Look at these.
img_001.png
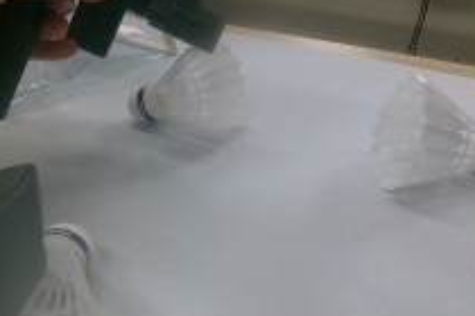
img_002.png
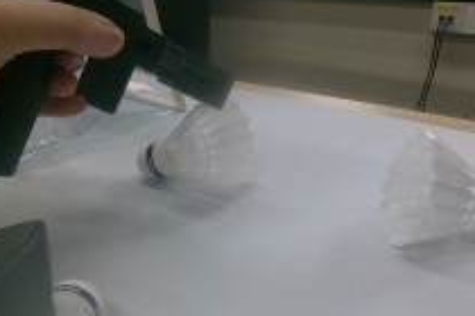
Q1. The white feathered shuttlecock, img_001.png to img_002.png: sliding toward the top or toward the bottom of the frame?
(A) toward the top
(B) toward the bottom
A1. B

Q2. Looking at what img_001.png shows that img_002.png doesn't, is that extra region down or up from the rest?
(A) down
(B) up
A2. A

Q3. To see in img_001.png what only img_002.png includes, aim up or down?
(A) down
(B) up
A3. B

